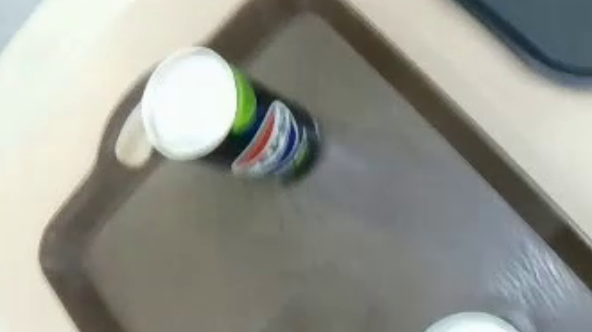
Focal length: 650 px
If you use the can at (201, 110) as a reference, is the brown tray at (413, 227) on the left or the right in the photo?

right

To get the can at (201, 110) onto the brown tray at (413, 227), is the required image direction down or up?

down

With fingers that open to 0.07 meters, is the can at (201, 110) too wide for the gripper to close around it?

No.

